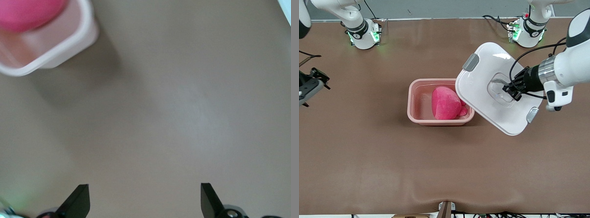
Where along the depth axis is the box at [64, 46], counting from the camera, in inches? Just the number.
Answer:
14.6
Which way should I jog the tool to line it up with the box at [64, 46], left or right?
Answer:
left
Determine the vertical component, in the gripper camera image, of the box at [64, 46]'s offset from the gripper's pointing line. Give it in inches. Just the number. Count down as positive.
Answer:
-6.9
